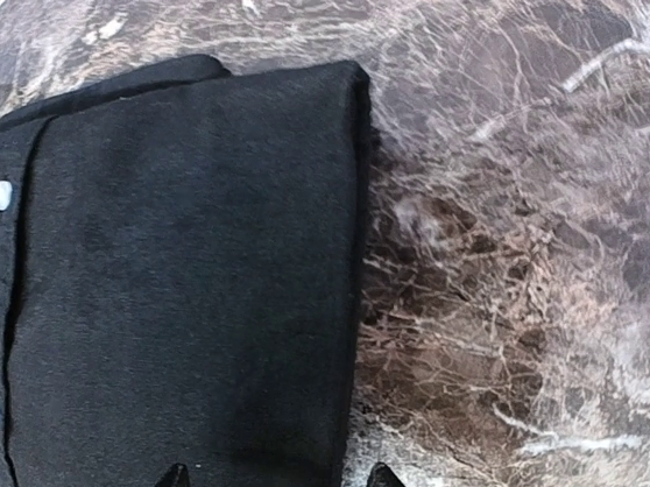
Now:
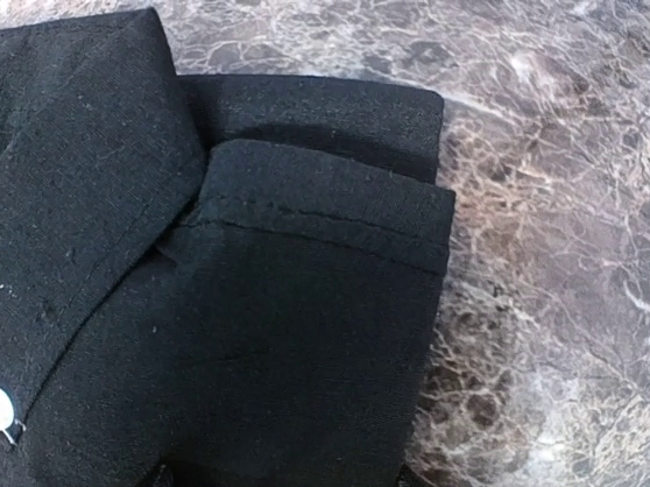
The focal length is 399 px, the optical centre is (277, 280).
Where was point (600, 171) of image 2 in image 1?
[475, 308]
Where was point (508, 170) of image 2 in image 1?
[380, 315]
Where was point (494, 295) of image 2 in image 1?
[363, 411]
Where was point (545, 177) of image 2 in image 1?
[415, 319]
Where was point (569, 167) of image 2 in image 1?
[441, 307]
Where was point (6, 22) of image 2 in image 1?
hidden
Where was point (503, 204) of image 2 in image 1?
[373, 343]
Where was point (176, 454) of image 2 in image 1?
moved
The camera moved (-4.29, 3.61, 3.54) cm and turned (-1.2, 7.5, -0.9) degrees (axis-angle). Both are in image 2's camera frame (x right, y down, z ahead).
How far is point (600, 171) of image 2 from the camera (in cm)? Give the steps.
Same point in image 1: (475, 308)
Lens distortion: too large to triangulate
Depth by eye: about 8.1 cm
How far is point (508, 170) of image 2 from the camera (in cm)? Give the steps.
Same point in image 1: (380, 315)
Lens distortion: too large to triangulate
Depth by eye: about 8.7 cm
